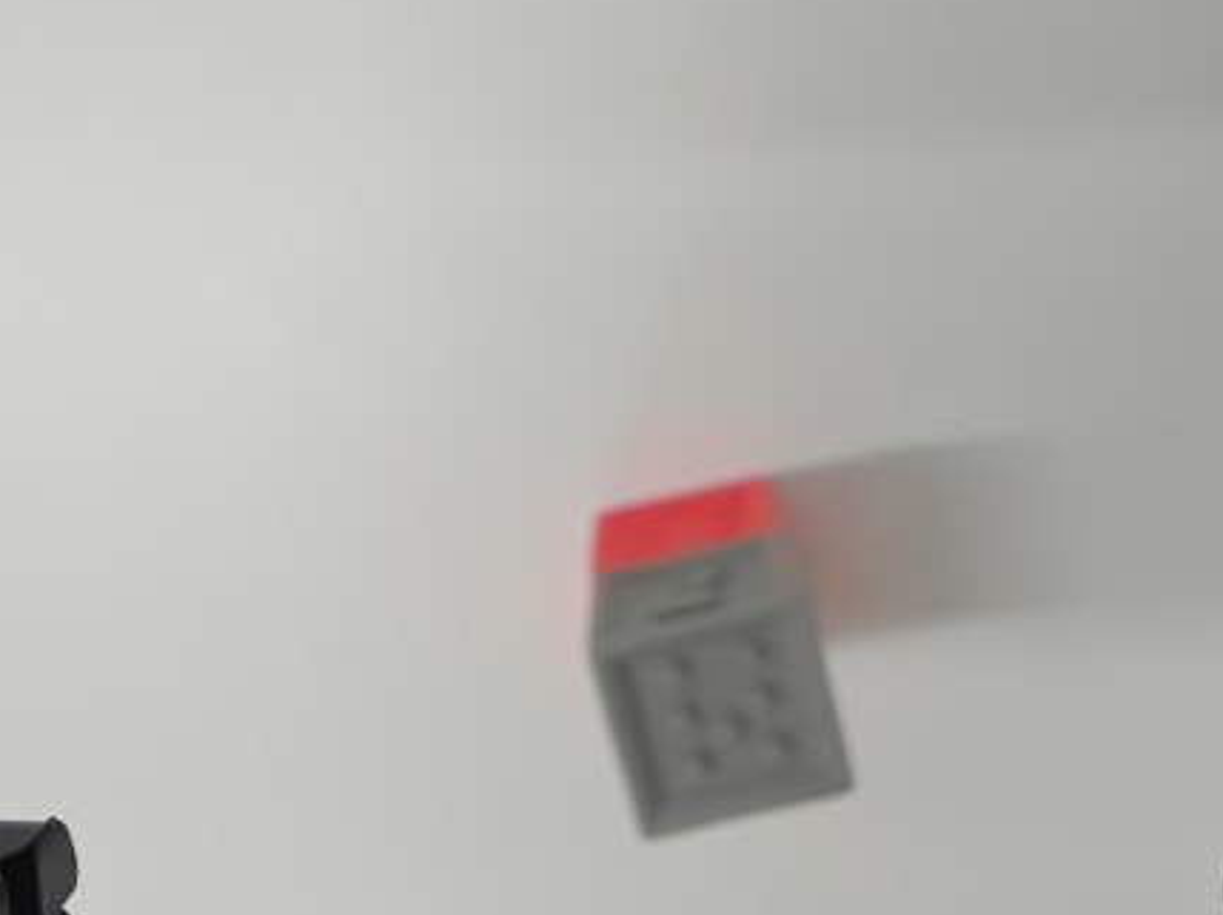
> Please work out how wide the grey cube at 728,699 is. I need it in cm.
about 5.2 centimeters
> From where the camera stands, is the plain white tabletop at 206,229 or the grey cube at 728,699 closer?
the grey cube
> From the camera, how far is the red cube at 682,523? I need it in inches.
about 16.5 inches
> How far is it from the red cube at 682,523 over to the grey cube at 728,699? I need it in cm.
about 8.0 centimeters
